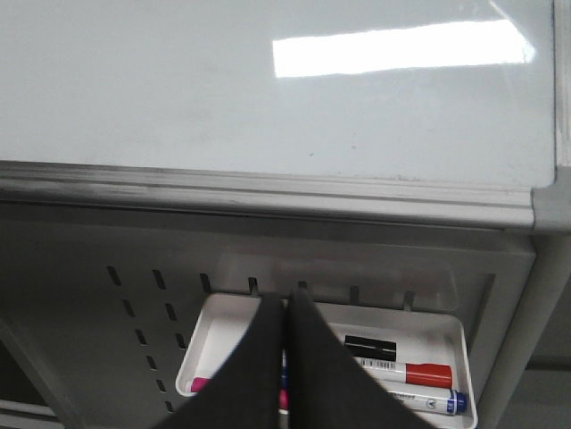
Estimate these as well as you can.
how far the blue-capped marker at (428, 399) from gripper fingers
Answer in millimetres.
235 mm
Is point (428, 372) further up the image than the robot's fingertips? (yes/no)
no
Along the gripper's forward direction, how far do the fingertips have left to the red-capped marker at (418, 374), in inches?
6.1 in
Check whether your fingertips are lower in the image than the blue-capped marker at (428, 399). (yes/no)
no
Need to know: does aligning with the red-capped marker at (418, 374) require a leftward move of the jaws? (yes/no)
no
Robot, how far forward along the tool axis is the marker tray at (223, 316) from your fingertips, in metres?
0.205 m
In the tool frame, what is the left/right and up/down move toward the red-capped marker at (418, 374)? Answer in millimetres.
right 95 mm, down 155 mm
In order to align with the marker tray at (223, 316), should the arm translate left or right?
left
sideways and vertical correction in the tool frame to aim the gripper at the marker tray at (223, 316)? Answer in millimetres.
left 51 mm, down 140 mm
